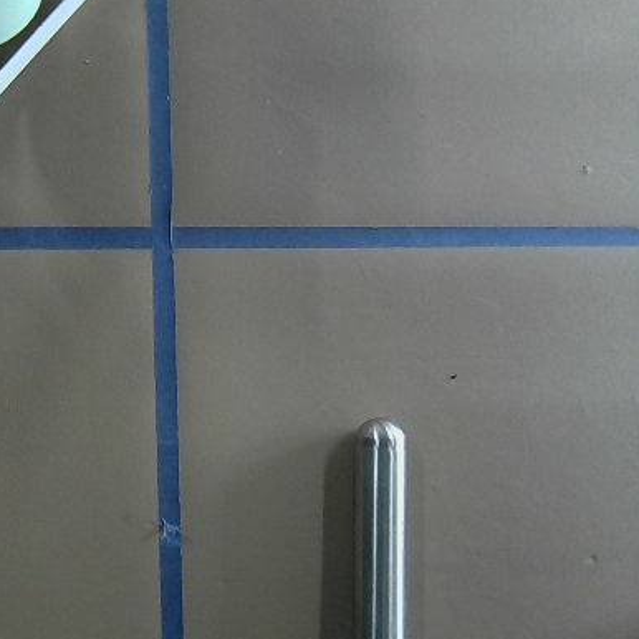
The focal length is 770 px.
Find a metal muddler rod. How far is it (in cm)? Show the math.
Pixel: (381, 441)
Edge pixels: (358, 587), (404, 587)
Apparent size = 404 - 358 = 46 px
Physical size ≈ 2.1 cm
Distance = focal length · physical size / apparent size = 770 · 2.1 / 46 = 35.2 cm
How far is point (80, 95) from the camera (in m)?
0.34
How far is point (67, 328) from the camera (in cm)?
34.4
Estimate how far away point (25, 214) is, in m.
0.34
